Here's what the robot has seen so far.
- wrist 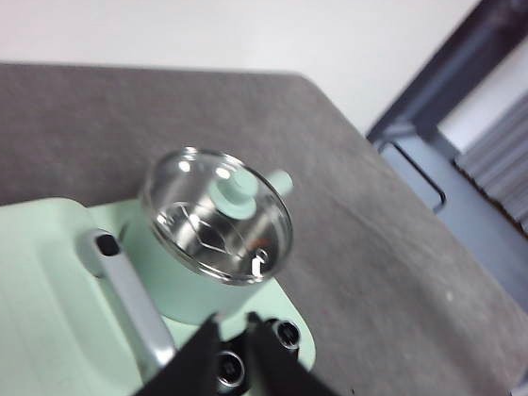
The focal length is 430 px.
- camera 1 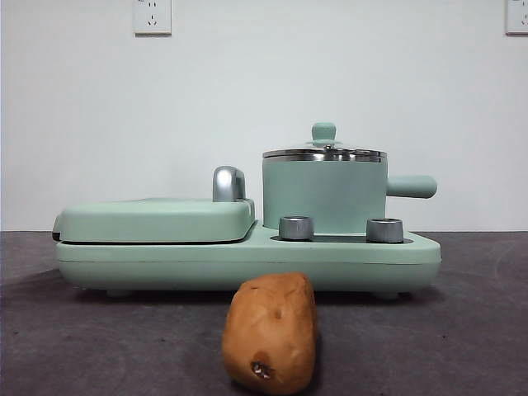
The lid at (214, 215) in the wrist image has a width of 154 mm.
